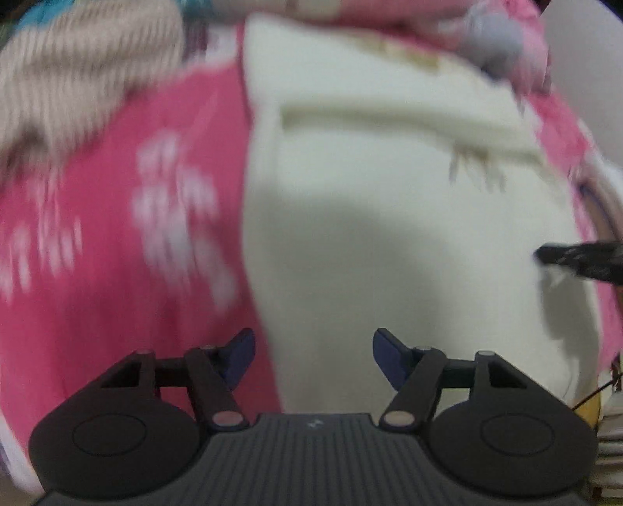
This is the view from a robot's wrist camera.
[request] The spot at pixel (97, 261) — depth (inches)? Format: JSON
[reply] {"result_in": 6.4}
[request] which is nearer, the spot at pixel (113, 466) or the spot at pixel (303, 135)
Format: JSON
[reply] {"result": "spot at pixel (113, 466)"}
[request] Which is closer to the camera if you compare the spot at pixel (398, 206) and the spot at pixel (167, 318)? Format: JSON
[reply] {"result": "spot at pixel (167, 318)"}
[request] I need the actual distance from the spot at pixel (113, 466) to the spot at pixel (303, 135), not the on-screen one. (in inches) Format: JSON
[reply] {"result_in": 9.6}
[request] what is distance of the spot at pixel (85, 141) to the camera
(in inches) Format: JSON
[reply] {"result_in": 7.5}
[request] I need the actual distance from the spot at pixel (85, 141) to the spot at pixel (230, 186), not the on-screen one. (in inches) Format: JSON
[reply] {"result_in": 6.4}
